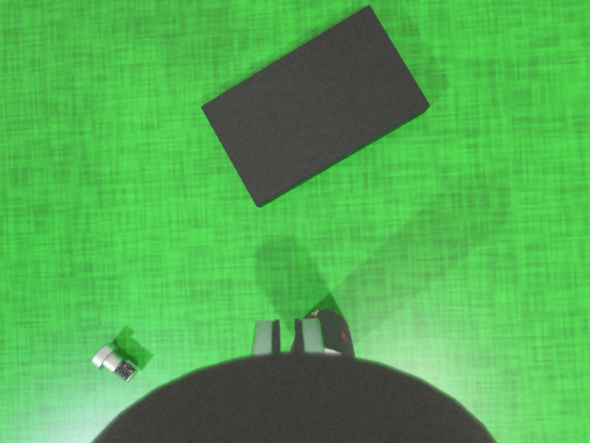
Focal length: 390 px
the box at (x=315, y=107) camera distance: 36.6 centimeters.
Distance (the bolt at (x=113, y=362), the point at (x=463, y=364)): 33.9 centimeters.
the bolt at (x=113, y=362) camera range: 38.4 centimeters.
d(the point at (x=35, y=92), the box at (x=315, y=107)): 30.2 centimeters.
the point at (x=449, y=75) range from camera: 38.0 centimeters.
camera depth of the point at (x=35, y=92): 41.7 centimeters.
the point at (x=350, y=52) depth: 36.4 centimeters.
